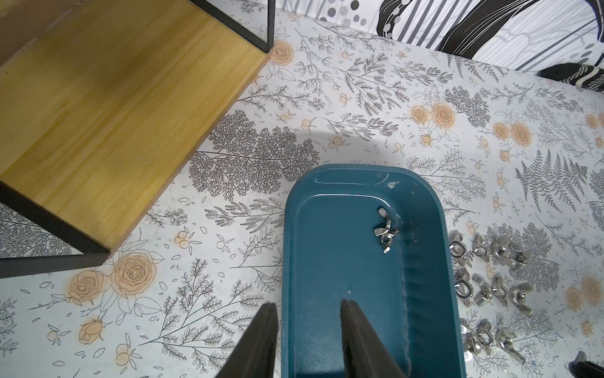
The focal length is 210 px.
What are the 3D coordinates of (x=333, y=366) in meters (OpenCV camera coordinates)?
(0.030, 0.176, 0.227)

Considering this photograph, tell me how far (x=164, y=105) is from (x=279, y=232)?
0.187 metres

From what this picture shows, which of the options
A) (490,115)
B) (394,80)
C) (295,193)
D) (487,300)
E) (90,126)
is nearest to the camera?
(295,193)

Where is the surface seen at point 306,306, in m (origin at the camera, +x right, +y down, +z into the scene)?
(0.002, 0.119, 0.233)

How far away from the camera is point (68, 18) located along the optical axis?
239mm

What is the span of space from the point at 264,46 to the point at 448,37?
303mm

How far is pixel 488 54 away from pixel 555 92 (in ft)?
0.464

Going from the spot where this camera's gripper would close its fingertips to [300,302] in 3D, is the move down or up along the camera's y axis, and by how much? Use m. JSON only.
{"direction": "down", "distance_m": 0.064}

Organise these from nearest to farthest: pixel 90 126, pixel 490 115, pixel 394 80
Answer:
pixel 90 126, pixel 394 80, pixel 490 115

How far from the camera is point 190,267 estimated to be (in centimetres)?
22.3

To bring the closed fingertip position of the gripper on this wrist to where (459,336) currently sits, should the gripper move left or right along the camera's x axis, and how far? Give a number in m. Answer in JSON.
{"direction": "right", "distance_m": 0.141}

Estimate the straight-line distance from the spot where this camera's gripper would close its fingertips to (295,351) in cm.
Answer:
16.6

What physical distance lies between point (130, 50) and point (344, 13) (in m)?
0.294

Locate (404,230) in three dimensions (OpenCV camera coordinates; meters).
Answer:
(0.123, 0.047, 0.264)

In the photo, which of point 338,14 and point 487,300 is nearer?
point 487,300

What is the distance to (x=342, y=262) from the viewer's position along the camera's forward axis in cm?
25.0

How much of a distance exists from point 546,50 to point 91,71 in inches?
25.97

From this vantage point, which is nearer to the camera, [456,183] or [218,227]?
[218,227]

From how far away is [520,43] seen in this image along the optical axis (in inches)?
13.70

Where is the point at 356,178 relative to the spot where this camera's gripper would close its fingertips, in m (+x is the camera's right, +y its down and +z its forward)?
(0.055, -0.062, 0.135)

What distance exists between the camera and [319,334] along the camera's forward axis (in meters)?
0.230

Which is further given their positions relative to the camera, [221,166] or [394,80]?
[394,80]

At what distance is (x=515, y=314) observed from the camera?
28.2cm

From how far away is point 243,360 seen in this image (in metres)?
0.061

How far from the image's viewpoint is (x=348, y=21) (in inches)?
13.30

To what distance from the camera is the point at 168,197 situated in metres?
0.232

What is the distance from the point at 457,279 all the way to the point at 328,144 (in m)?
0.236
